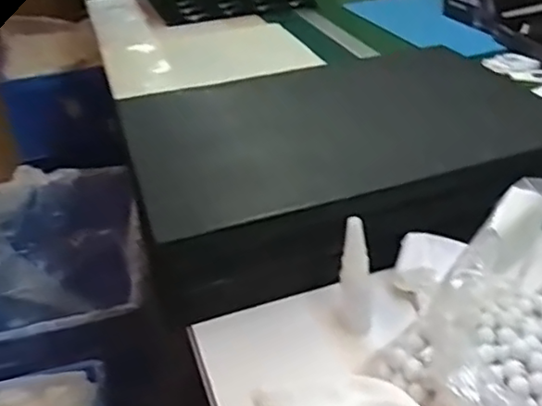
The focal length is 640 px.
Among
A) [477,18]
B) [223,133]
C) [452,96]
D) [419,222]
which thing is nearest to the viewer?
[419,222]

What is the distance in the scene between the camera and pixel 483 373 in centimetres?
48.3

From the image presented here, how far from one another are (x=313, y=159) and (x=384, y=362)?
1.565 feet

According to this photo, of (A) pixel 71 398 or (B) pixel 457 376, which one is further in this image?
(A) pixel 71 398

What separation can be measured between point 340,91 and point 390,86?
0.083m

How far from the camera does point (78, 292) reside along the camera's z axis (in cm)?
141.0

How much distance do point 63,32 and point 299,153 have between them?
3.933ft

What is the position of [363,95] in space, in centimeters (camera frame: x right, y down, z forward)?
(14.0, -16.2, 95.0)

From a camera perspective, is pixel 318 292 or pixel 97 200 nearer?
pixel 318 292

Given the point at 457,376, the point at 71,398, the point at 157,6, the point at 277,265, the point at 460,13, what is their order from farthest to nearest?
the point at 157,6 > the point at 460,13 > the point at 71,398 > the point at 277,265 > the point at 457,376

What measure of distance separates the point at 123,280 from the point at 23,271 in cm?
18.8

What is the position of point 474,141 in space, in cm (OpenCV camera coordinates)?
(25.2, -7.6, 76.5)

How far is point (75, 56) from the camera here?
1902 millimetres

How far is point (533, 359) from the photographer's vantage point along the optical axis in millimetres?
486

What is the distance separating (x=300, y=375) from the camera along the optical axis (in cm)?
53.8

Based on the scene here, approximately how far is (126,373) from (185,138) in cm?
51.0

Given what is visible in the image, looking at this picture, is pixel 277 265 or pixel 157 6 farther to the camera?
pixel 157 6

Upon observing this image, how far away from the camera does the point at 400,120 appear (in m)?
0.976

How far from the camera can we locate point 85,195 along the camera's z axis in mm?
1438

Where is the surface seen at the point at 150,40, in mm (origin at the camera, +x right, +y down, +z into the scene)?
(-262, -365, 1484)

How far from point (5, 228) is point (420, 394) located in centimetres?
108.4

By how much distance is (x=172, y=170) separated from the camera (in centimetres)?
86.3

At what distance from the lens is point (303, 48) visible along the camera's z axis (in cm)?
159.0
